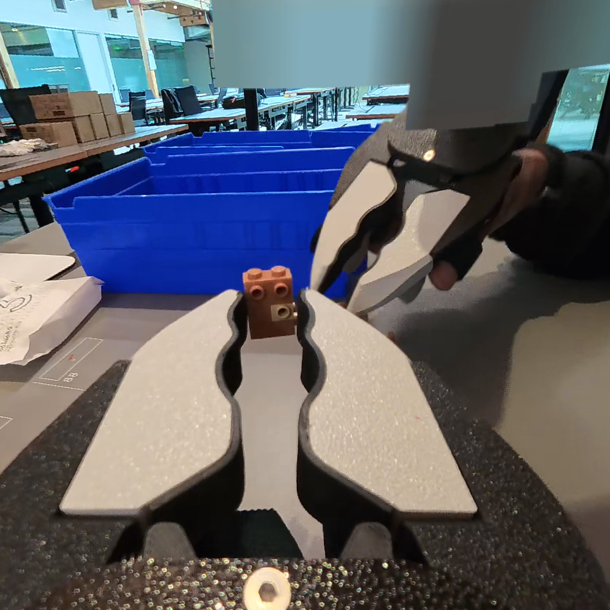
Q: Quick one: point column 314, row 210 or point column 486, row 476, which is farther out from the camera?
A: Point column 314, row 210.
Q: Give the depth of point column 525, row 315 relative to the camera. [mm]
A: 341 mm.
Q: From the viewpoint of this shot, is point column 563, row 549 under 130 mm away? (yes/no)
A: Yes.
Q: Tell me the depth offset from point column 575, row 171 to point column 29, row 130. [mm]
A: 1960 mm.
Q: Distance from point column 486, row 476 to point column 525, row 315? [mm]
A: 312 mm.
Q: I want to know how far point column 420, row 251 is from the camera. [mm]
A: 220 mm.
